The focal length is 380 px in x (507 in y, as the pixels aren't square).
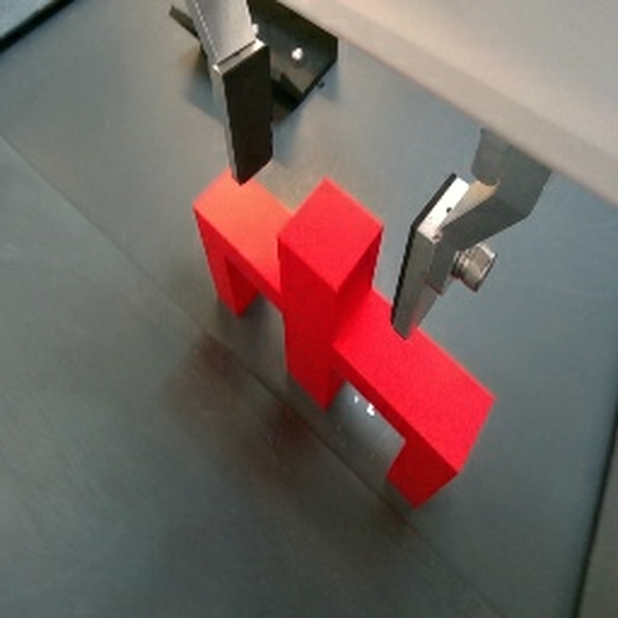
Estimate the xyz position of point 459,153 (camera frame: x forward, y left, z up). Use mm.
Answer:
(303, -128, 95)

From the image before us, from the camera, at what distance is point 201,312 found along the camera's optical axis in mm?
251

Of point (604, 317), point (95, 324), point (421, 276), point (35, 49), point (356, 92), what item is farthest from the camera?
point (35, 49)

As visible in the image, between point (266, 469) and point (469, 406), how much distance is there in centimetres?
9.0

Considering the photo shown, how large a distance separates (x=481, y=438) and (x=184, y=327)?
0.593 ft

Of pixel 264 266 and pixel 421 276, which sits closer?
pixel 421 276

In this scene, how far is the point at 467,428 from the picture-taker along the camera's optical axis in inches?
5.91

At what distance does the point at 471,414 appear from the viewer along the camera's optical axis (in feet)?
0.500

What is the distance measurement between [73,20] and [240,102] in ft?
1.134

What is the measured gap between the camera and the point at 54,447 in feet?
0.428

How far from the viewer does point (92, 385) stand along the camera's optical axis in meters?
0.160

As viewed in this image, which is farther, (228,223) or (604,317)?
(604,317)

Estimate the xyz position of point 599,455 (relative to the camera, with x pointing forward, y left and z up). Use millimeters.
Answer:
(212, -169, -62)

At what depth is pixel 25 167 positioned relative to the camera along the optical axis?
282 millimetres

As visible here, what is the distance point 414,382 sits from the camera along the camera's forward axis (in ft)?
0.517

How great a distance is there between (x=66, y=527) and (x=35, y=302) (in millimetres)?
103

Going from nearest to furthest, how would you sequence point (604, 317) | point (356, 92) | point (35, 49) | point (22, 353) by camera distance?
point (22, 353), point (604, 317), point (356, 92), point (35, 49)

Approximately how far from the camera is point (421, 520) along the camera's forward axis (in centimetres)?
20.1

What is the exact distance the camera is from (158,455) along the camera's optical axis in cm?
14.9

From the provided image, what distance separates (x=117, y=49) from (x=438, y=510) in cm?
40.4

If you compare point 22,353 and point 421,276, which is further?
point 22,353

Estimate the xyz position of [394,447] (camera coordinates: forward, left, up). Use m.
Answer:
(0.215, -0.053, -0.060)

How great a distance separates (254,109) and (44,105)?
0.280 metres
